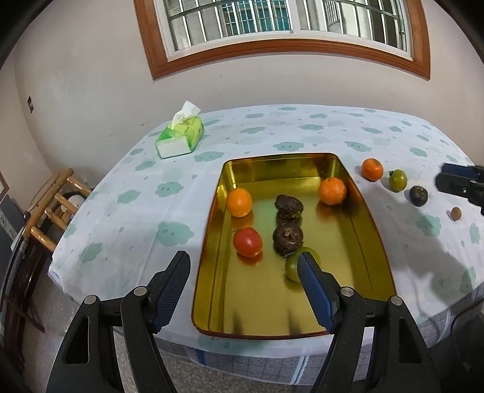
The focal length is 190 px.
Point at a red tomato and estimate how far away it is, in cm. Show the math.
Position in the image: (247, 242)
Edges: (240, 229), (254, 256)
Size in pixels = sqrt((254 - 240)^2 + (256 - 229)^2) = 30 px
Actual size: about 3.4 cm
Depth = focal length * actual size / size in pixels = 190 * 3.4 / 30 = 21.5 cm
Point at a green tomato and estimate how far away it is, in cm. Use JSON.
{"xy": [397, 176], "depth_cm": 22.4}
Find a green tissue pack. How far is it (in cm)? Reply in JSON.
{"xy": [178, 139], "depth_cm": 40.4}
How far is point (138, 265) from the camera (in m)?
0.222
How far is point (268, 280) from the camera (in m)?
0.185
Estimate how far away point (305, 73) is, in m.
0.652
